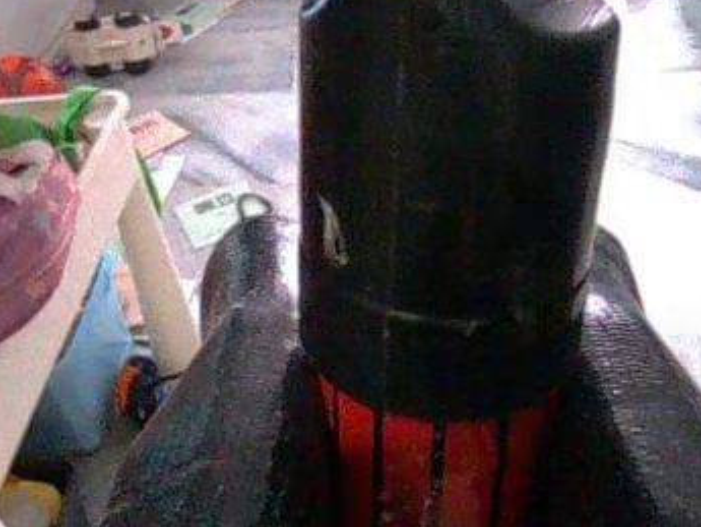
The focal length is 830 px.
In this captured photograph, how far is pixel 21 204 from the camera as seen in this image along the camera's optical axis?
0.62 metres

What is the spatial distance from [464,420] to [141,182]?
909mm

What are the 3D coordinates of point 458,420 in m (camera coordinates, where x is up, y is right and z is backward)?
(-0.012, 0.008, -0.062)

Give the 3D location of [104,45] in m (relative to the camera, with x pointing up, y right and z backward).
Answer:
(0.460, -0.519, -1.727)

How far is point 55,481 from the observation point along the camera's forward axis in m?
0.91

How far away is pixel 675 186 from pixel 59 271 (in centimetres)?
100.5

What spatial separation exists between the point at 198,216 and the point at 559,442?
4.387ft

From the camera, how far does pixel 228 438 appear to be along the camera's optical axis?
6.4 cm

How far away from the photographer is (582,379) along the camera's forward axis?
0.225ft

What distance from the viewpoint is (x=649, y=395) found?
6.6 cm

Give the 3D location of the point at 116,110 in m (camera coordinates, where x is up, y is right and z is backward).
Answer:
(0.161, -0.246, -0.865)

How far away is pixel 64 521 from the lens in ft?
2.86

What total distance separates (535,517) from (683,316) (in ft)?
3.67

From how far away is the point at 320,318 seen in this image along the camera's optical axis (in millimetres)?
63

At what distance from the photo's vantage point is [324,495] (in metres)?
0.07

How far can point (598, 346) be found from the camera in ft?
0.23
